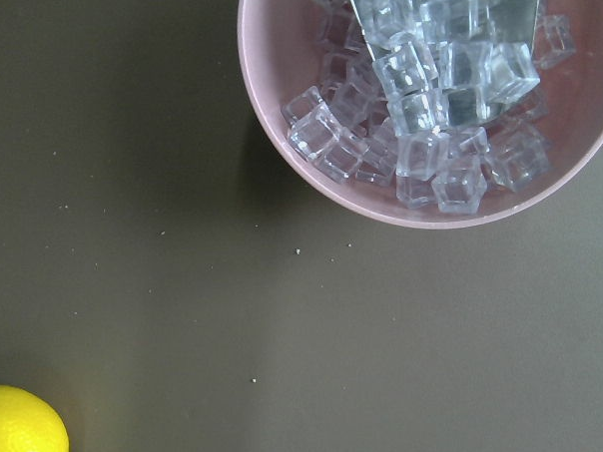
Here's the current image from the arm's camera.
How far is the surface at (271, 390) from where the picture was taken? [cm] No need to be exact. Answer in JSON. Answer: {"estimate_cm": 34}
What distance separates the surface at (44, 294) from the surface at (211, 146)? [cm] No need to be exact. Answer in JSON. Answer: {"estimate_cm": 17}
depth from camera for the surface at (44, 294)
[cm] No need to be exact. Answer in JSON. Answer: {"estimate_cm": 34}
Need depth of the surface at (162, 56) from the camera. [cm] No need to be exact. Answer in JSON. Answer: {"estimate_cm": 33}
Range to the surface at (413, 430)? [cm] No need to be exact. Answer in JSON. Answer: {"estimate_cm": 33}
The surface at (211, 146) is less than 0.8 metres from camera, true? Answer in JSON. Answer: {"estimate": true}
